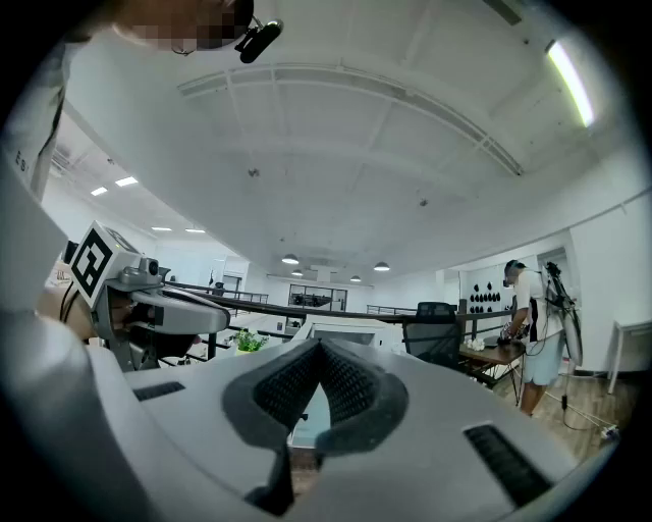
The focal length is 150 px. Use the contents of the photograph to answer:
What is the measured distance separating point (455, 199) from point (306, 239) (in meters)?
4.546

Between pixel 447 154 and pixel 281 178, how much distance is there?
317.4cm

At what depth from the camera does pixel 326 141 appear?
83.80 inches

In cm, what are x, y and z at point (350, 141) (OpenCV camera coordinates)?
(42.6, -193.1, 208.9)

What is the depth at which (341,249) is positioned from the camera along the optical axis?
583.4cm

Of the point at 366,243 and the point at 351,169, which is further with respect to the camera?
the point at 366,243

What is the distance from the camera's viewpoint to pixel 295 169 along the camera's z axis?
2.727 metres

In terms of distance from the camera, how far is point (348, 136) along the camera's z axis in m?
2.008

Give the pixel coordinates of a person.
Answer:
(533,333)

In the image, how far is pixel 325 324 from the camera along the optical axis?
59.6cm

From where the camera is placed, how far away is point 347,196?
3379 millimetres

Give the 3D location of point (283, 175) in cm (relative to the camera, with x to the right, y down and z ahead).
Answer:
(-83.3, -175.5, 286.8)

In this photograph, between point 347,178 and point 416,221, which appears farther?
point 416,221

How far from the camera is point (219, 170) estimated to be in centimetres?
224.4

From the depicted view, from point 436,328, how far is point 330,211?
140.34 inches

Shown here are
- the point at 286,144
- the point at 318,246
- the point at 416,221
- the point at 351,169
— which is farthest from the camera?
the point at 318,246

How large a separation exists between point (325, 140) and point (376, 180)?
1300mm

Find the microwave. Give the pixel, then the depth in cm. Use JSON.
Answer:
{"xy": [351, 331], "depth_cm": 59.6}

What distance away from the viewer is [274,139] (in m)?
2.069
